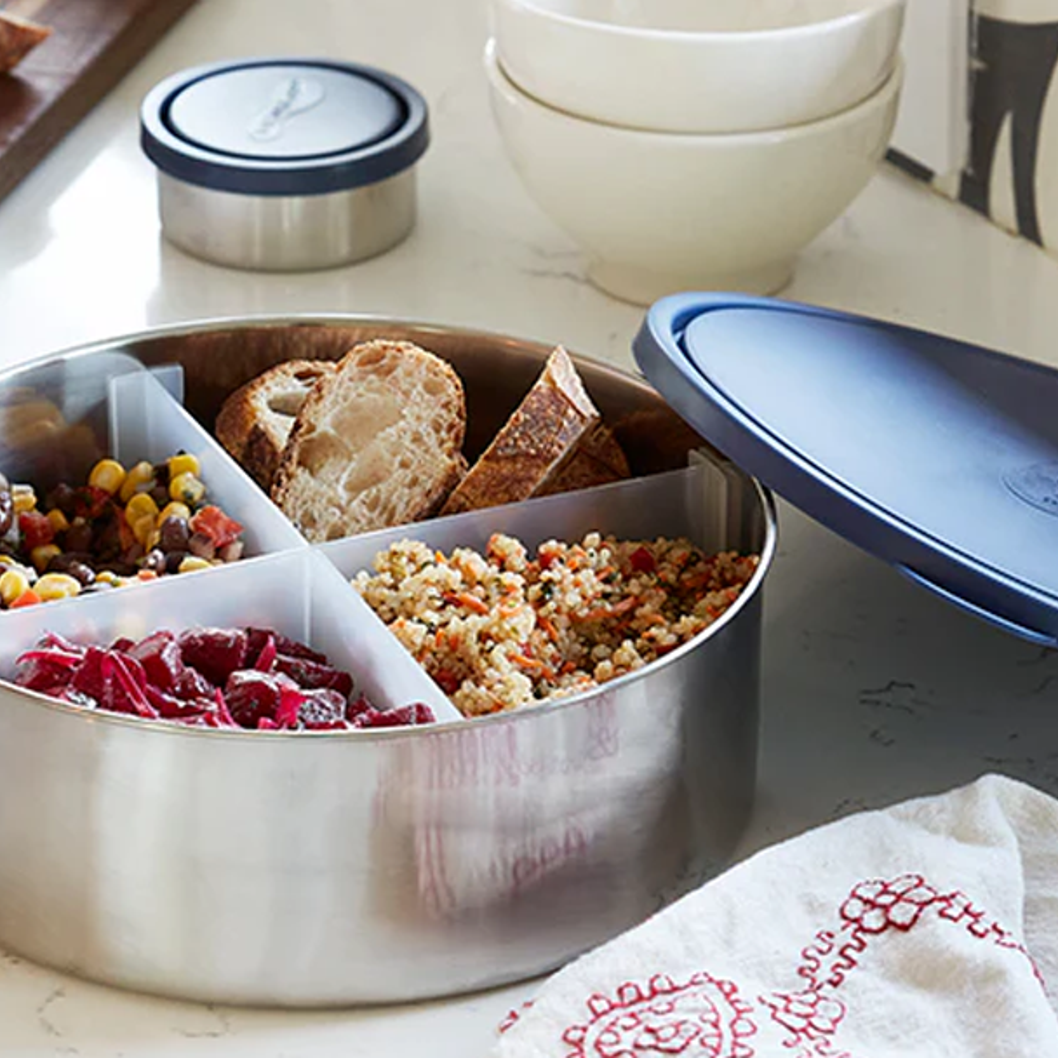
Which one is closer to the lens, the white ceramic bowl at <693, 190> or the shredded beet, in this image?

shredded beet

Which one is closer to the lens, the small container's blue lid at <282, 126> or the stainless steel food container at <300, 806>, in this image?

stainless steel food container

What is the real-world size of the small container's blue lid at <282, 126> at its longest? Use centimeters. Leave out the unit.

9.9

